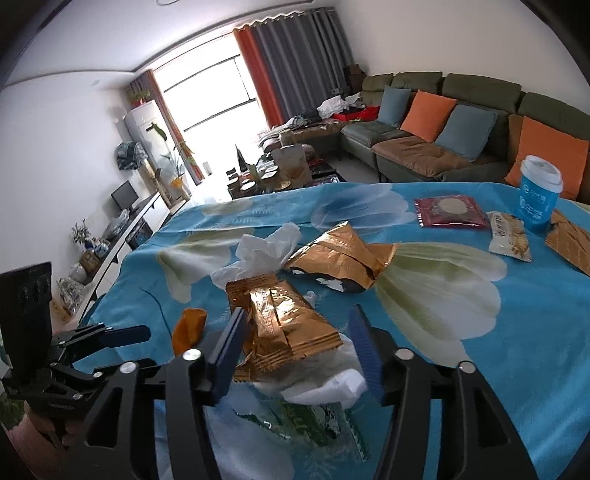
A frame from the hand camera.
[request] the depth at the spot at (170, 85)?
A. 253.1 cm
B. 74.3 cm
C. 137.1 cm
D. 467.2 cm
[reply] A. 253.1 cm
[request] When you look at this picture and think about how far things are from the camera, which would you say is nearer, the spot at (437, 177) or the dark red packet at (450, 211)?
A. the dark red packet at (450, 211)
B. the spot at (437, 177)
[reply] A. the dark red packet at (450, 211)
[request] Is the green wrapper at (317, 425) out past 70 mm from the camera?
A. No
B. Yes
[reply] B. Yes
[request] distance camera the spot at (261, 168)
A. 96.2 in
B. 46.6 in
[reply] B. 46.6 in
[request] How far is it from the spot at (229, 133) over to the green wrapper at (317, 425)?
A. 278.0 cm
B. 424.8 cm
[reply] B. 424.8 cm
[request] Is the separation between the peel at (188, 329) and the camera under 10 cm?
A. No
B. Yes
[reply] A. No
